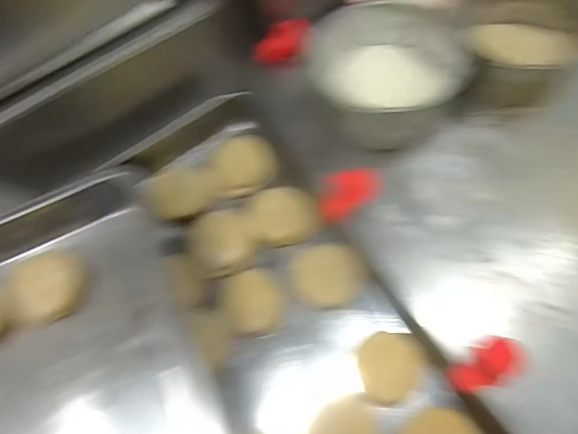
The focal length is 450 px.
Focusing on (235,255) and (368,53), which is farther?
(368,53)

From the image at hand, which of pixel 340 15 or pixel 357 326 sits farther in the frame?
pixel 340 15

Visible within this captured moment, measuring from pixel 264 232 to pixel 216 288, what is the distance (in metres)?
0.077

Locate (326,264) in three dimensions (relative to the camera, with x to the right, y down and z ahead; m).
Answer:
(0.037, 0.047, 0.445)

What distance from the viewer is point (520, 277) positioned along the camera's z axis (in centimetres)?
43.7

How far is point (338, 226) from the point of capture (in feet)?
1.478

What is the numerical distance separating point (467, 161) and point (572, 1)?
19.6cm

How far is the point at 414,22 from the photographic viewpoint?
1.726 ft

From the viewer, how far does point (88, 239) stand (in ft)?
1.487

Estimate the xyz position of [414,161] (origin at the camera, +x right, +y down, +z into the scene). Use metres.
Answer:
(0.141, -0.062, 0.505)

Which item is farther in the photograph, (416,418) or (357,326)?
(357,326)

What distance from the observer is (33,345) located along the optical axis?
16.65 inches

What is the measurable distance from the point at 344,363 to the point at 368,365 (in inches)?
0.86

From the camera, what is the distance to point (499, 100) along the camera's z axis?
1.667 ft

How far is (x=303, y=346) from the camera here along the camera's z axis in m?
0.428

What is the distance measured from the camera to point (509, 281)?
0.438 m

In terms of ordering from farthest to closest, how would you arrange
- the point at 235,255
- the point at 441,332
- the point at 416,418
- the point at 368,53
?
1. the point at 368,53
2. the point at 235,255
3. the point at 441,332
4. the point at 416,418

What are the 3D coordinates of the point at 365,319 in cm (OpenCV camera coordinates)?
(7.4, 9.9, 43.1)

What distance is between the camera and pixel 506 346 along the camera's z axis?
358 millimetres

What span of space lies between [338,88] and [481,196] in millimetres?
192

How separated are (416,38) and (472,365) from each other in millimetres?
372

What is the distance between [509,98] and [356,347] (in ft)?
1.067

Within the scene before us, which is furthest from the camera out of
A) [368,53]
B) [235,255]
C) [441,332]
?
[368,53]
